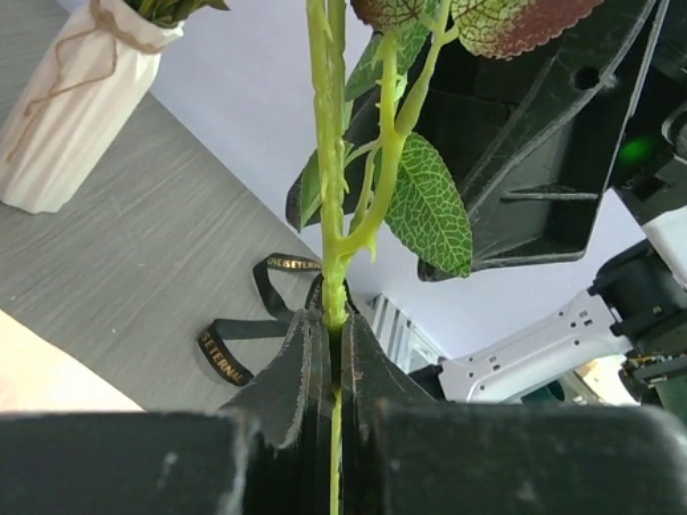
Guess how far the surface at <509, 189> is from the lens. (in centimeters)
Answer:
17.1
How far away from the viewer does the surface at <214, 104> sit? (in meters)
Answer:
0.798
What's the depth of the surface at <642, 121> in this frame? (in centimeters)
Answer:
28.2
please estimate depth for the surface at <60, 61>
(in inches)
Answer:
16.5
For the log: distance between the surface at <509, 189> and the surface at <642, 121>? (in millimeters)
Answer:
164
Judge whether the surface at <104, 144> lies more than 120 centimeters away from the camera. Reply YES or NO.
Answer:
NO.
